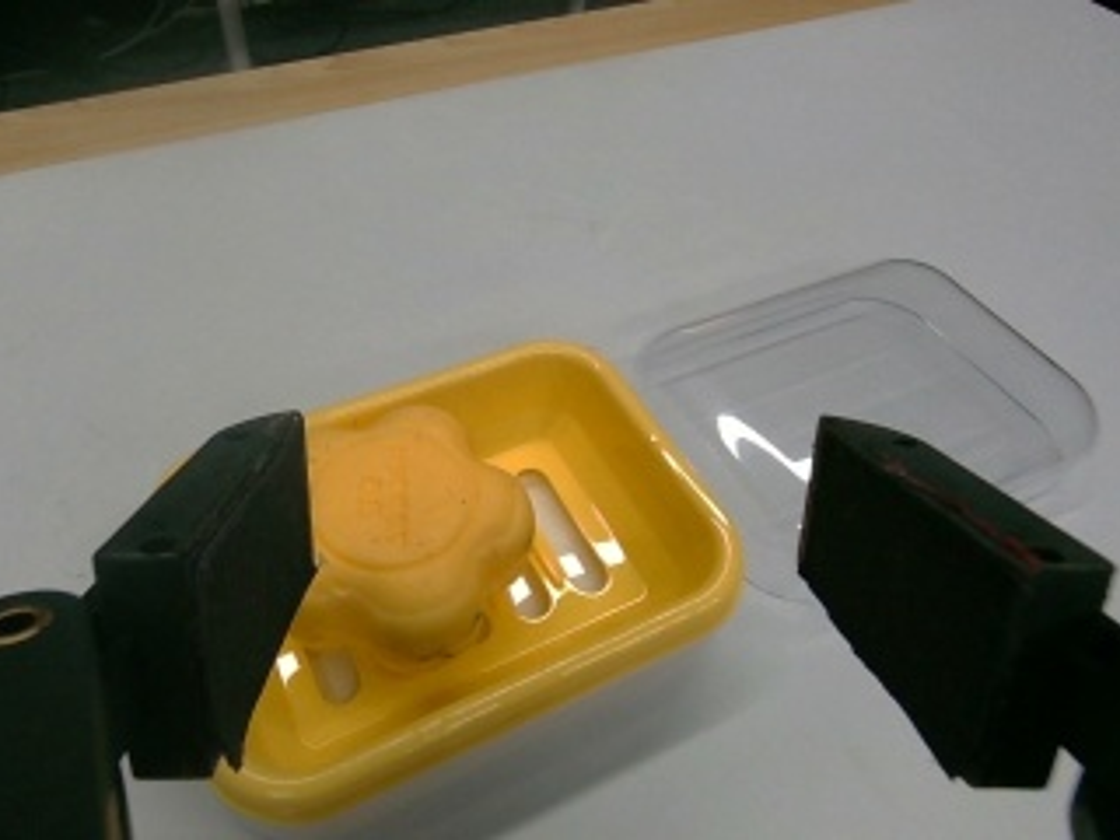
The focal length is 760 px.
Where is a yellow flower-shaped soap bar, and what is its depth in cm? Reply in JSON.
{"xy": [425, 516], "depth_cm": 17.0}
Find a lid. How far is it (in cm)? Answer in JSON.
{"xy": [876, 348], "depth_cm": 27.5}
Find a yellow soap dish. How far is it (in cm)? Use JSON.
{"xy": [624, 586], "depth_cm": 20.2}
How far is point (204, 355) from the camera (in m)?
0.26
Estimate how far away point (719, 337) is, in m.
0.27
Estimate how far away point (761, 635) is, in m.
0.20
